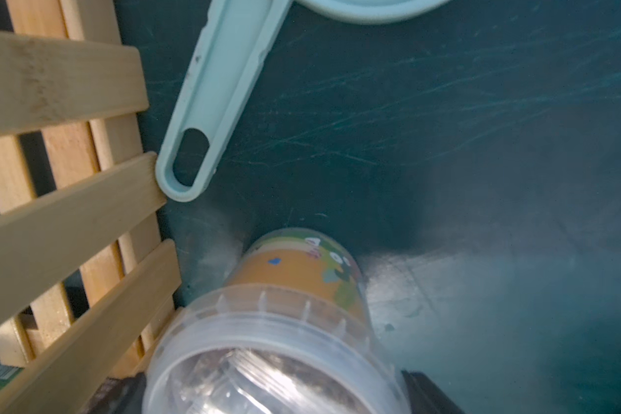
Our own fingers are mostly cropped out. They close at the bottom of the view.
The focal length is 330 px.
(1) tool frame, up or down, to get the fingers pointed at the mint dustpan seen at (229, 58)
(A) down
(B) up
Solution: B
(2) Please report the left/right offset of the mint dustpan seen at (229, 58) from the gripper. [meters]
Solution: 0.014 m to the left
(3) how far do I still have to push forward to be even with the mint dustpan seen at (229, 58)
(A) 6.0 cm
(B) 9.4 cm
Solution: A
